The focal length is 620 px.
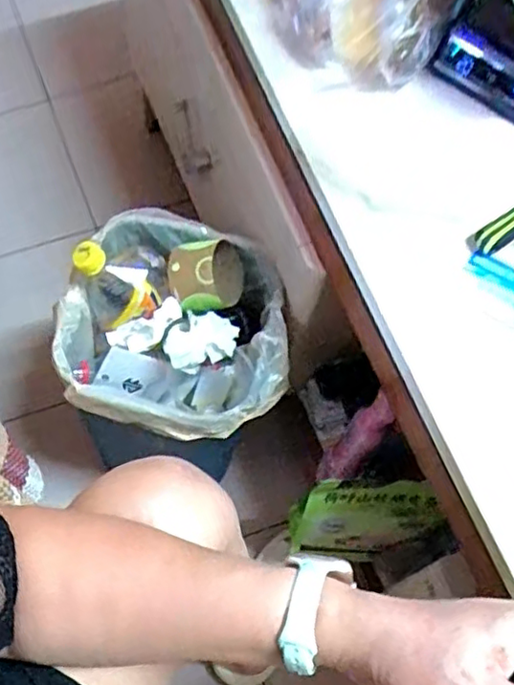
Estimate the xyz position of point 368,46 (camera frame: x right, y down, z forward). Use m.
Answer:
(0.087, -0.239, 0.674)

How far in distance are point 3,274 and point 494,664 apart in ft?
3.427

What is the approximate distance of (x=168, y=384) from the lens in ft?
2.437

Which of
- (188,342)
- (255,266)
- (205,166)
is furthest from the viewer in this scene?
(205,166)

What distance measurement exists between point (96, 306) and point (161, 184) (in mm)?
797

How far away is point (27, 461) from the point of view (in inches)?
28.67

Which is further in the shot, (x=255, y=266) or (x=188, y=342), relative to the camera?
(x=255, y=266)

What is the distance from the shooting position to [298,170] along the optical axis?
0.718 m

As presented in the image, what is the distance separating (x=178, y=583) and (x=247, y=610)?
41 mm

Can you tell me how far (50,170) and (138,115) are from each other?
8.25 inches

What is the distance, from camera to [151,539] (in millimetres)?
346

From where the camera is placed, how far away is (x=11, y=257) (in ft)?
3.693

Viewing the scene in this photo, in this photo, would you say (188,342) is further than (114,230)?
No

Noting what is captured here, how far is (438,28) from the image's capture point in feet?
2.291

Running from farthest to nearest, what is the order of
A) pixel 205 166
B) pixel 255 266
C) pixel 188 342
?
pixel 205 166 > pixel 255 266 > pixel 188 342

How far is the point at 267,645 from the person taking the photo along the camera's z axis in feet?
1.029

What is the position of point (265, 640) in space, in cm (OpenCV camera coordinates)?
(0.7, 16.0, 31.2)

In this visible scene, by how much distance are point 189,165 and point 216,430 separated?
1.340 feet

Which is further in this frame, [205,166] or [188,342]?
[205,166]

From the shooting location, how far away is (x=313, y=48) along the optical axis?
697mm

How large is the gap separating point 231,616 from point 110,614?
0.070 meters

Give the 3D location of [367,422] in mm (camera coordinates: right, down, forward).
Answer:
(114, 93, 694)

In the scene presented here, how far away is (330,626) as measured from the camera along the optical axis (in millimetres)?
307
